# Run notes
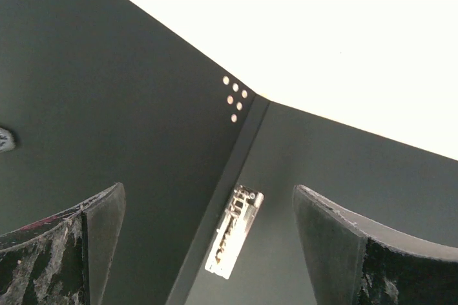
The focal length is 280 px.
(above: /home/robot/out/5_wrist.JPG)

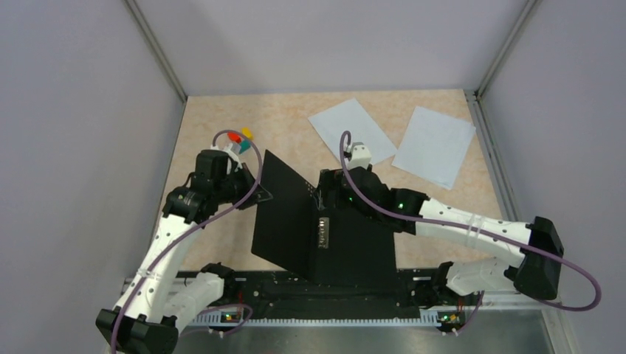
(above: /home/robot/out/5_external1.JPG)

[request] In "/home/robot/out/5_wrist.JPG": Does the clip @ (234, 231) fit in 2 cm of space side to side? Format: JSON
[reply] {"answer": false}
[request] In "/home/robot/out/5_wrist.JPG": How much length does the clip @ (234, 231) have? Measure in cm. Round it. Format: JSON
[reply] {"answer_cm": 11}
